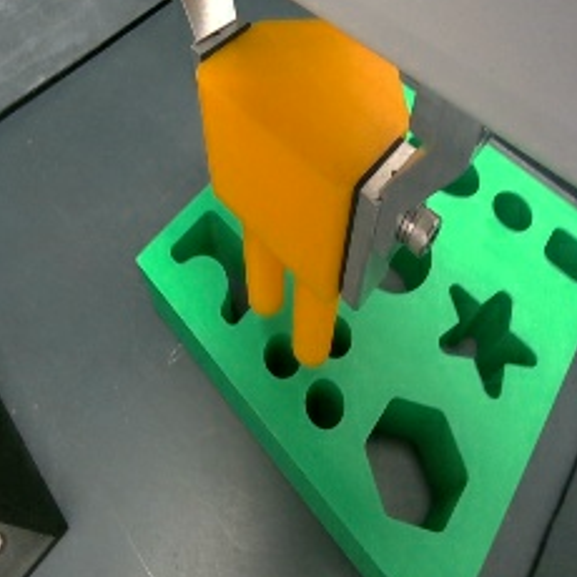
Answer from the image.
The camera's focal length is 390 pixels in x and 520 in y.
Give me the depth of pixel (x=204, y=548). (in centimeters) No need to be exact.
I'd estimate 23 centimeters.
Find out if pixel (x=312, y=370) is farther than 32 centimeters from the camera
no
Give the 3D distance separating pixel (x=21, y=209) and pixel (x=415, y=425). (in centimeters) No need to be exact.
Looks like 34 centimeters.
